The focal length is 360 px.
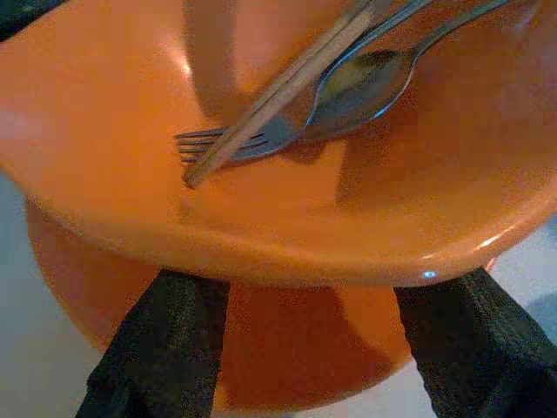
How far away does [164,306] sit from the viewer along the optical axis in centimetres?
6.4

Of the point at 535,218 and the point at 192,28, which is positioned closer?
the point at 535,218

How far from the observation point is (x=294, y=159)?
139 mm

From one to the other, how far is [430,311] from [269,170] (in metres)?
0.085

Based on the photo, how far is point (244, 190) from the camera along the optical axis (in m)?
0.136

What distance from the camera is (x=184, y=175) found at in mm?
140

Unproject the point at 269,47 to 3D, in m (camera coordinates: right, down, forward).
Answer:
(-0.005, -0.080, 0.170)

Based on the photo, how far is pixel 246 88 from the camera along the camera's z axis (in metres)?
0.168

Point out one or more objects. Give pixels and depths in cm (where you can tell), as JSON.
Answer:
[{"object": "spoon", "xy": [365, 82], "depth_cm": 11.9}, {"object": "fork", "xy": [253, 144]}]

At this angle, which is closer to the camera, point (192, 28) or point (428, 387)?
point (428, 387)

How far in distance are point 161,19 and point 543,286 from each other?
195 millimetres

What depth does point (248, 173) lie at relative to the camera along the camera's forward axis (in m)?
0.141

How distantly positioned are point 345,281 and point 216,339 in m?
0.033

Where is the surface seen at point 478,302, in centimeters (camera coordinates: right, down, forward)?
(3.5, 1.6, 6.2)

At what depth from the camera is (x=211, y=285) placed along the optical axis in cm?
7.0

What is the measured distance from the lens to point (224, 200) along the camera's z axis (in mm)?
132

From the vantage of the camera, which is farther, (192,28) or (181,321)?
(192,28)

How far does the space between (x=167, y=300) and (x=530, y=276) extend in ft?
0.443
